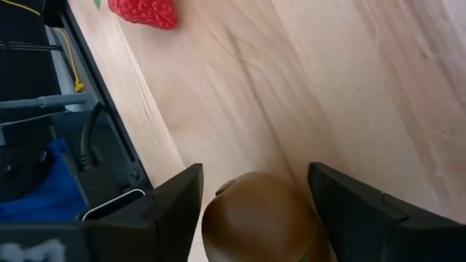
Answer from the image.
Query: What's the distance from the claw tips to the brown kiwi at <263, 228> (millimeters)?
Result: 30
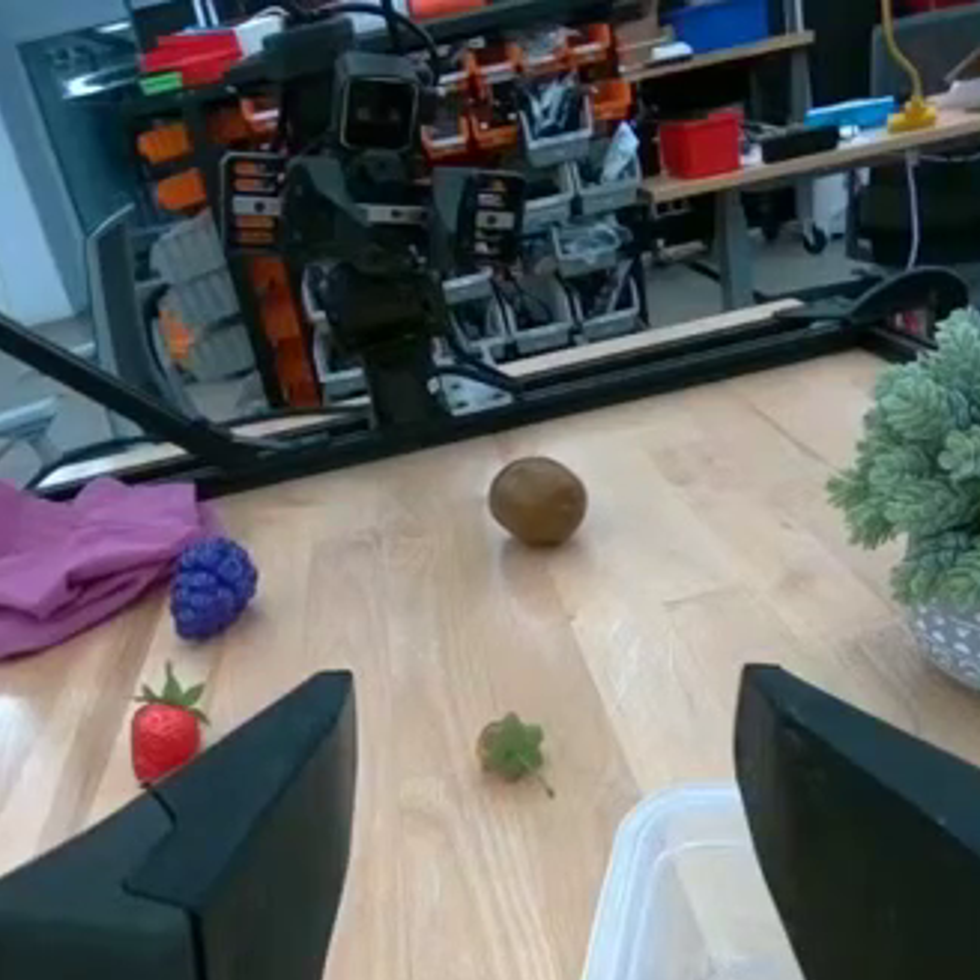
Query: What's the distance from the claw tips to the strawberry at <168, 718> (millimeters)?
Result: 367
